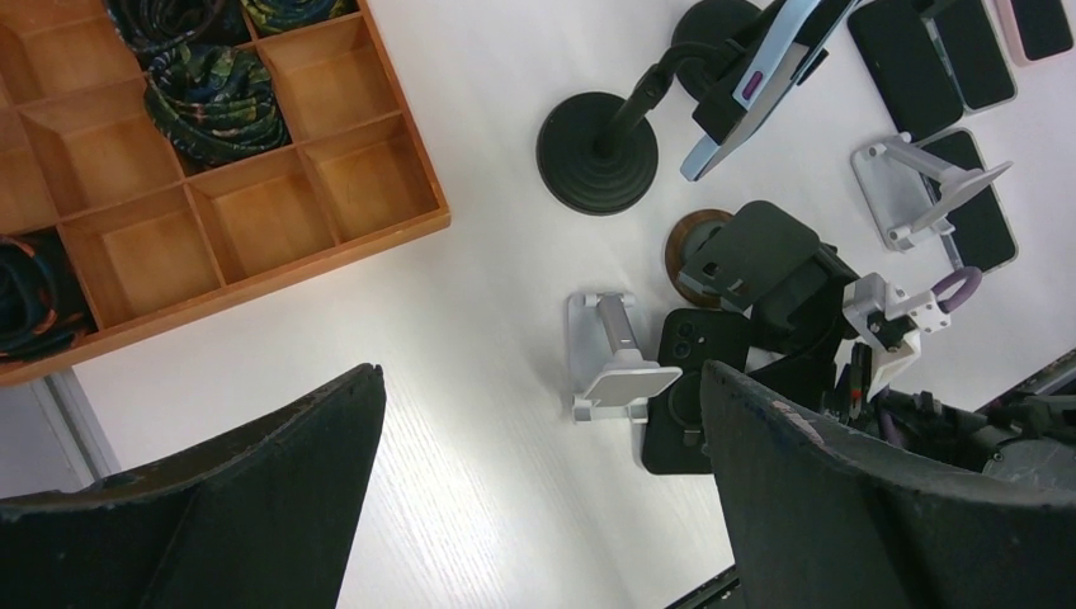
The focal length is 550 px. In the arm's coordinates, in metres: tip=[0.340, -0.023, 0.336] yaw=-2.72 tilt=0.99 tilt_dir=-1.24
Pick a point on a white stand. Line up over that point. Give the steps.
White stand: pixel (618, 379)
Where the gripper would land: (488, 367)
Error right in the picture ~ 0.092 m
Error up in the picture ~ -0.010 m
Picture right, in the arm's axes = (cos(yaw), sin(yaw)) = (cos(-2.72), sin(-2.72)) = (-0.912, -0.409)
Picture up, in the arm's axes = (-sin(yaw), cos(yaw)) = (0.409, -0.912)
Move = error right * picture right + error up * picture up = 0.092 * (-0.912, -0.409) + (-0.010) * (0.409, -0.912) = (-0.088, -0.029) m
New position = tip + move = (0.340, -0.023) + (-0.088, -0.029) = (0.252, -0.052) m
Distance to move = sqrt((-0.088)**2 + (-0.029)**2) = 0.093 m
Lined up before the move (within 0.02 m)? 0.093 >= 0.02, so no
